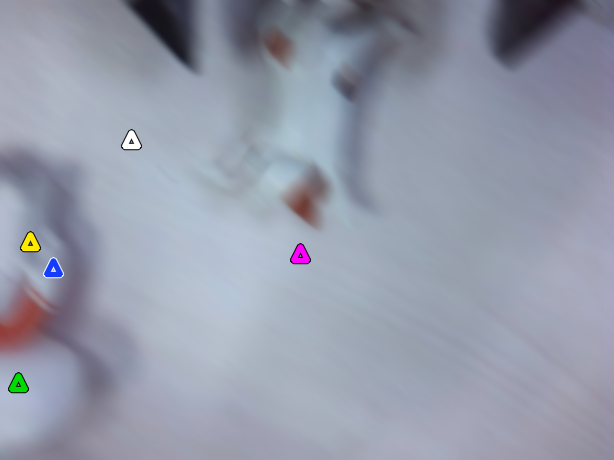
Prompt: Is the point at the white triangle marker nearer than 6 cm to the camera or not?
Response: nope

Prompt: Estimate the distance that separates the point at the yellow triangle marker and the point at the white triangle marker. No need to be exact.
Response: about 4 cm

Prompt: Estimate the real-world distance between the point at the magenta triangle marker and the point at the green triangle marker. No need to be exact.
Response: about 9 cm

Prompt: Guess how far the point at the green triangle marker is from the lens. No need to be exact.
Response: about 12 cm

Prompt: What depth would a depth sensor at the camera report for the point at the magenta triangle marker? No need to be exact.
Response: about 14 cm

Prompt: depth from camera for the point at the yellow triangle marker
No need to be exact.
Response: about 12 cm

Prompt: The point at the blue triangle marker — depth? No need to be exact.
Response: about 12 cm

